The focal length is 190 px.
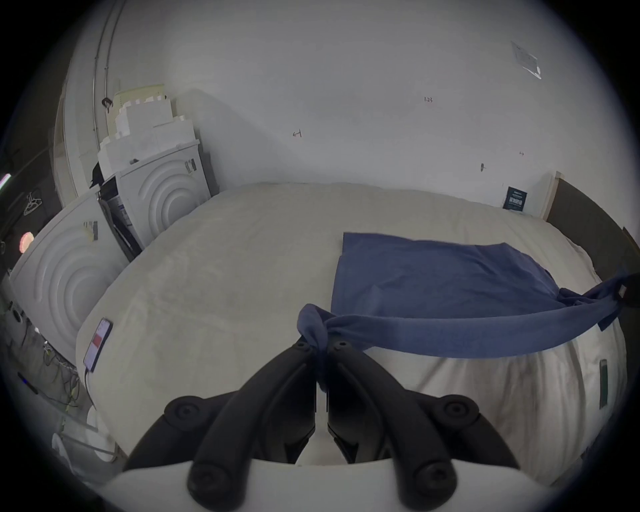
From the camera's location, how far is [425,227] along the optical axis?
0.518 meters

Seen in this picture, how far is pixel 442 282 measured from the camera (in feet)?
1.092

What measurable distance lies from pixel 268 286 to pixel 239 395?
0.328 m

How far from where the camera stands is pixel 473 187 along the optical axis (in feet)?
2.453

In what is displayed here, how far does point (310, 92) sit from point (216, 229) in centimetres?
77.2

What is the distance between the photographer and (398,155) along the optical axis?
2.578 feet

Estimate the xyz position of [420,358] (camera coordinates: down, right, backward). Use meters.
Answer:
(0.152, 0.150, -0.232)

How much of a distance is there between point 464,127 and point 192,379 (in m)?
1.272

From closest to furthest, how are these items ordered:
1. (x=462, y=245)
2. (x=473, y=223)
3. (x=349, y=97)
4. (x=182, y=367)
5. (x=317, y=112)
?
1. (x=182, y=367)
2. (x=462, y=245)
3. (x=473, y=223)
4. (x=349, y=97)
5. (x=317, y=112)

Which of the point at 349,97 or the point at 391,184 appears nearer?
the point at 349,97

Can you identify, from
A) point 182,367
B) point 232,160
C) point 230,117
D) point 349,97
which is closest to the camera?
point 182,367

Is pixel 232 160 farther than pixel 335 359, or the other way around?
pixel 232 160

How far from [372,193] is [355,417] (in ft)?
2.575

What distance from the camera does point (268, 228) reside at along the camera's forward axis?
55.2 cm

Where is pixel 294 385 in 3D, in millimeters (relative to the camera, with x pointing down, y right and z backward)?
(53, -10, -66)

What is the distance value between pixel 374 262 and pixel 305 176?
0.759 metres

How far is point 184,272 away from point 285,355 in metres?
0.478

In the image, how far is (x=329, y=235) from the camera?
1.655ft

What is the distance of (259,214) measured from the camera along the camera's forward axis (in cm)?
63.2

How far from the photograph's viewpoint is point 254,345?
272 mm

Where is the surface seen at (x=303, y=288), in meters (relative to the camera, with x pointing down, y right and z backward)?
(0.061, -0.033, -0.362)

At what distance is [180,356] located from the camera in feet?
0.806
